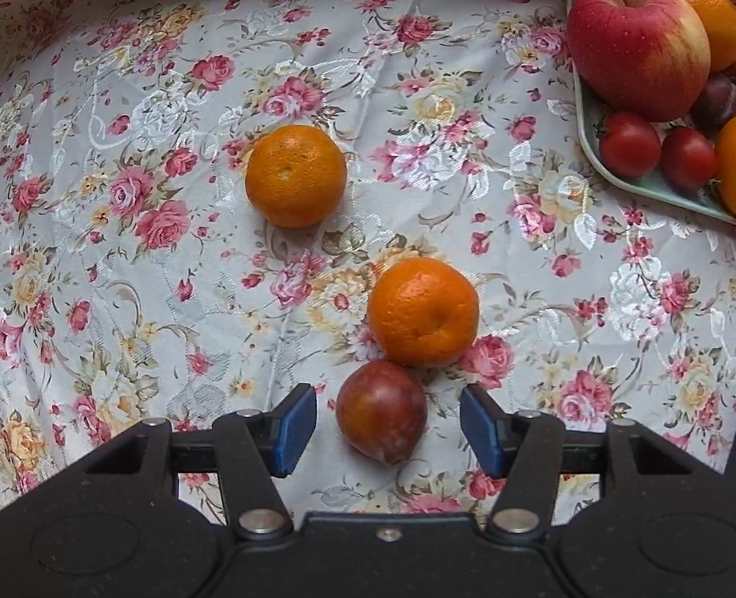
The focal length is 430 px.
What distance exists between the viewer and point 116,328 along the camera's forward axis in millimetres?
186

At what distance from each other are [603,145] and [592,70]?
1.49 inches

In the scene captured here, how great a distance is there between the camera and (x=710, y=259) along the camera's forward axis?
0.189 metres

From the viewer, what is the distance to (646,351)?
183mm

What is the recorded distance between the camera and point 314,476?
0.178 metres

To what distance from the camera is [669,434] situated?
178 millimetres

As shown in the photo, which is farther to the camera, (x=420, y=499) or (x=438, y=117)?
(x=438, y=117)

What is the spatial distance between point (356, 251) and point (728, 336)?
0.215m

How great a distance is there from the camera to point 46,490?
0.057 metres

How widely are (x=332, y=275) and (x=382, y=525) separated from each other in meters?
0.138

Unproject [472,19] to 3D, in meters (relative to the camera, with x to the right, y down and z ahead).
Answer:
(0.058, -0.161, 0.205)

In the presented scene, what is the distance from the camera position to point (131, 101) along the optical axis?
201 millimetres

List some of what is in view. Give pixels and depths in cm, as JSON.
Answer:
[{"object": "dark red plum", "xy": [381, 411], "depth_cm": 15.3}, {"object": "floral cloth", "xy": [96, 204], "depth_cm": 19.4}, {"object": "mandarin", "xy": [423, 311], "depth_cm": 15.4}]

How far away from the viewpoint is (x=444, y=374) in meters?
0.184

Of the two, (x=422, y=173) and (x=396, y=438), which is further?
(x=422, y=173)

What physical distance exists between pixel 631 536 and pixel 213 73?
0.831ft

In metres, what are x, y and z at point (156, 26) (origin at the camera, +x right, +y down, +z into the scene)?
(-0.135, -0.169, 0.207)
